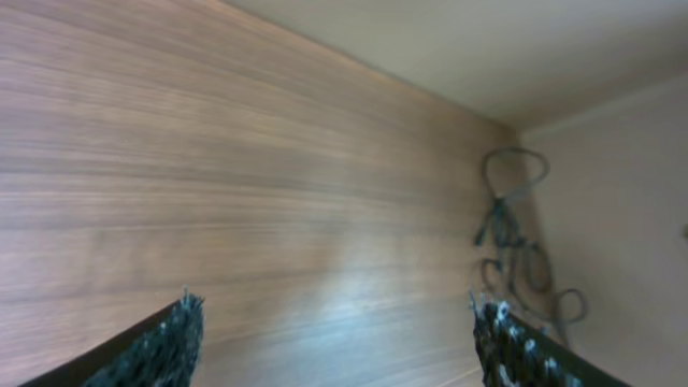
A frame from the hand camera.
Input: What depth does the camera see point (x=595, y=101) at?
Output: approx. 825 mm
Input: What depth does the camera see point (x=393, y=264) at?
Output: approx. 500 mm
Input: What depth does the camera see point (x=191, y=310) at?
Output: approx. 89 mm
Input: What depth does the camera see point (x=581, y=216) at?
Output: approx. 853 mm
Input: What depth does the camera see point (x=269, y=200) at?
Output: approx. 394 mm
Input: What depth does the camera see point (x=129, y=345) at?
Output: approx. 65 mm
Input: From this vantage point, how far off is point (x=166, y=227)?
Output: approx. 316 mm
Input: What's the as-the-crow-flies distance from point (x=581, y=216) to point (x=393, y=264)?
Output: approx. 625 mm
